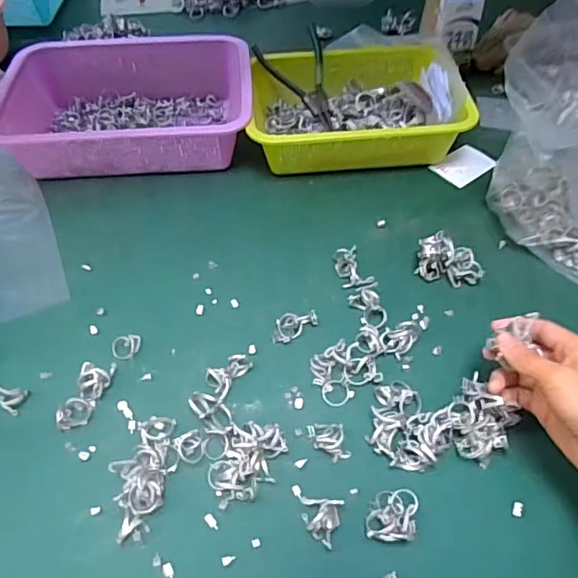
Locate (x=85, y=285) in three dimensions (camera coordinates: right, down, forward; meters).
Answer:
(-0.209, -0.004, 0.559)

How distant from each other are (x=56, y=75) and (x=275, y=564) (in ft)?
2.272

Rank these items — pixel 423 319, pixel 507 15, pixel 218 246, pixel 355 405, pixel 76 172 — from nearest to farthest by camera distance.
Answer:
1. pixel 355 405
2. pixel 423 319
3. pixel 218 246
4. pixel 76 172
5. pixel 507 15

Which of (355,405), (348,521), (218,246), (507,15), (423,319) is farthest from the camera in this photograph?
(507,15)

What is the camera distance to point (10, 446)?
1.463ft

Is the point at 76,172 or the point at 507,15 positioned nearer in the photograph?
the point at 76,172

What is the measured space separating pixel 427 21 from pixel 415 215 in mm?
384

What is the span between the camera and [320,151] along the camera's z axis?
2.198ft

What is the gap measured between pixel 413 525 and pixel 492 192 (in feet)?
1.282

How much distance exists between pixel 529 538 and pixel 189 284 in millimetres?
369

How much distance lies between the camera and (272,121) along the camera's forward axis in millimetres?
723

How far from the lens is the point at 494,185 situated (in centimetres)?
62.8

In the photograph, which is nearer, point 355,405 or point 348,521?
point 348,521

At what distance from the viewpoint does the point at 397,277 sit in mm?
561

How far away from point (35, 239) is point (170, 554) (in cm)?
37.9

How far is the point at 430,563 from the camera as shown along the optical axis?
38.5cm

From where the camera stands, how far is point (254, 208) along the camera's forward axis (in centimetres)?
63.2

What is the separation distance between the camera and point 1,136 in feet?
2.015

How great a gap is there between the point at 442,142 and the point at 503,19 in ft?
1.232

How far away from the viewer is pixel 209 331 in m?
0.523

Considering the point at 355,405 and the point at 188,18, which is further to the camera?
the point at 188,18

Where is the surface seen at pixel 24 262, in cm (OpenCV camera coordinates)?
(-28.2, -2.9, 58.2)

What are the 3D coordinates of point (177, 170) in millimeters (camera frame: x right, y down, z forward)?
(-136, -145, 673)
